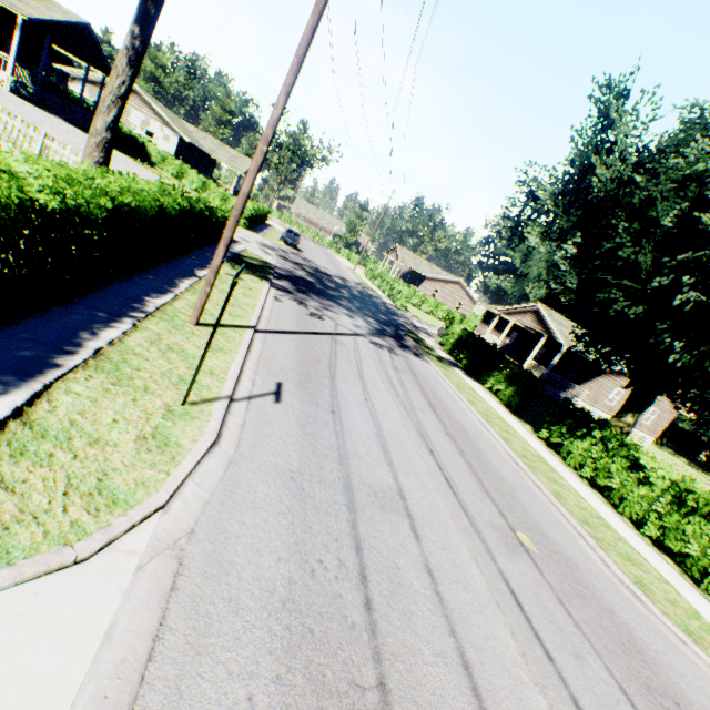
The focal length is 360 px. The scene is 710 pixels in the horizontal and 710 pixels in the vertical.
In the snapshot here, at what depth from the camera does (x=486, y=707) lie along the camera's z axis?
3.64 metres

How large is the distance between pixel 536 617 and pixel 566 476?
819 centimetres

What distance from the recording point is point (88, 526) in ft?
10.6

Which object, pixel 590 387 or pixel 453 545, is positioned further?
pixel 590 387

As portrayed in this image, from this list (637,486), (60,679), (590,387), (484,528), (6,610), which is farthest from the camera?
(590,387)

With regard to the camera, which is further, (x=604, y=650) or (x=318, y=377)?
(x=318, y=377)

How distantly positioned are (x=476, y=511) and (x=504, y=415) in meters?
9.53

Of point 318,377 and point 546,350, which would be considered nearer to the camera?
point 318,377

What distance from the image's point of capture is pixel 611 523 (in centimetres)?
1014

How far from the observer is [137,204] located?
8.63 meters

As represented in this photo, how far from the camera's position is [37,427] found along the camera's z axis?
3854mm

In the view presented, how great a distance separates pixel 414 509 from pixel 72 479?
485 centimetres

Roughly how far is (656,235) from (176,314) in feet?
43.3

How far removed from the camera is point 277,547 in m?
4.10

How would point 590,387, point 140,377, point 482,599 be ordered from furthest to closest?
point 590,387
point 140,377
point 482,599

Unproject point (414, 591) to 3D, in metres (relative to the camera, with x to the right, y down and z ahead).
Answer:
(0.75, 3.01, 4.51)

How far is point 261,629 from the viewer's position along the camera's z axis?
324 cm

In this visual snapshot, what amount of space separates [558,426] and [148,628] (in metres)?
15.2

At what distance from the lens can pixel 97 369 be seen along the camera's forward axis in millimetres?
5160

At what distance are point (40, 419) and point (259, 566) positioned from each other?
9.59 feet

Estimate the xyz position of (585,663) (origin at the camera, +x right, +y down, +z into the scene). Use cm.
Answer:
(314, 422, 484)

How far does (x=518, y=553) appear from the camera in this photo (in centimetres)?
653

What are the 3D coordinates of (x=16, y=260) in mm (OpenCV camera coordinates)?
(-4721, -1321, 4945)
